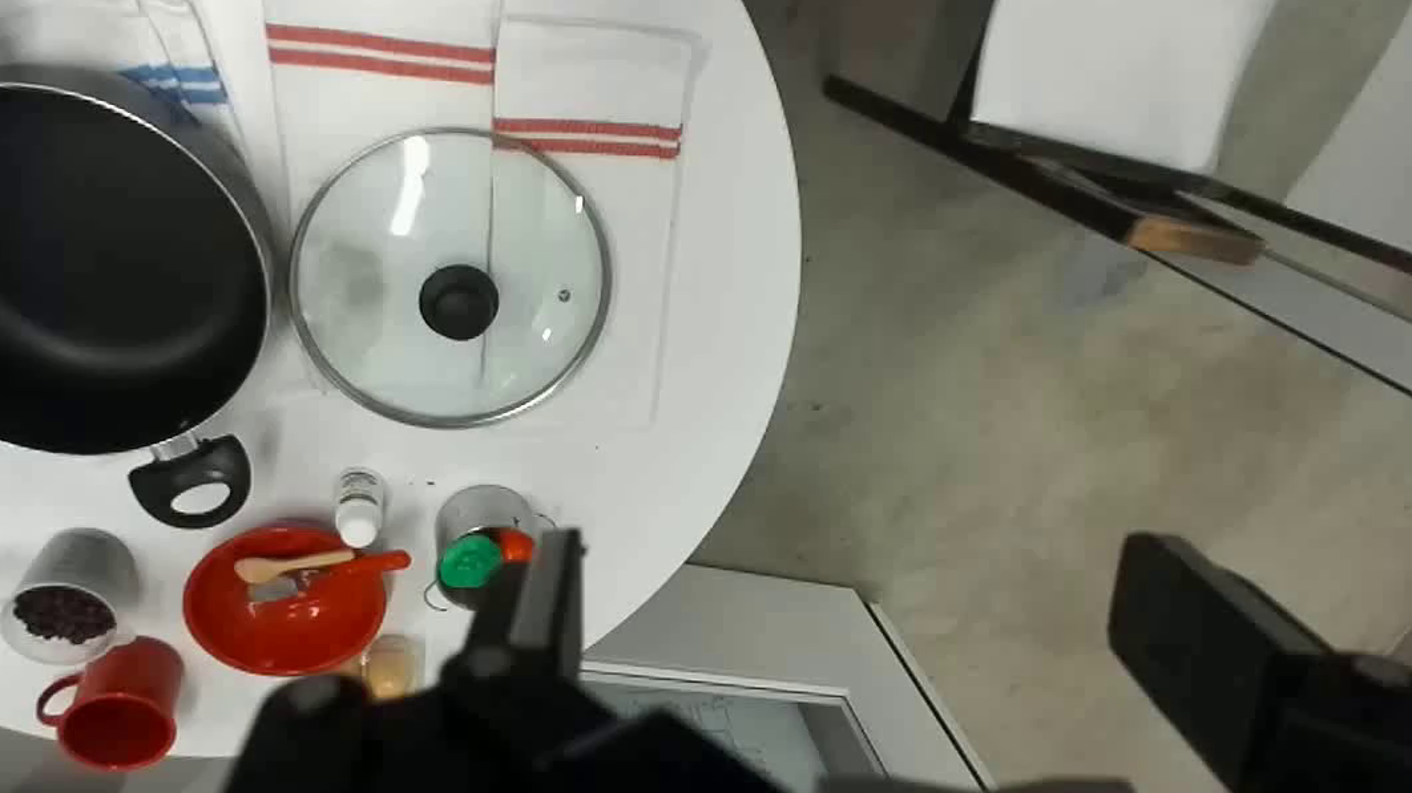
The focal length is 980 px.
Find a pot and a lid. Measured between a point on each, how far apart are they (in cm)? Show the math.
Pot: pixel (48, 231), depth ≈ 67.8 cm
Lid: pixel (450, 245), depth ≈ 74.2 cm
Difference across the image ≈ 26.4 cm
Depth difference = 74.2 − 67.8 = 6.4 cm
Straight-line distance = √(difference across the image² + depth difference²) = √(26.4² + 6.4²) = 27.2 cm
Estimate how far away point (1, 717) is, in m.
0.878
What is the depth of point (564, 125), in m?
0.716
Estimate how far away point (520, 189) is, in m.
0.732
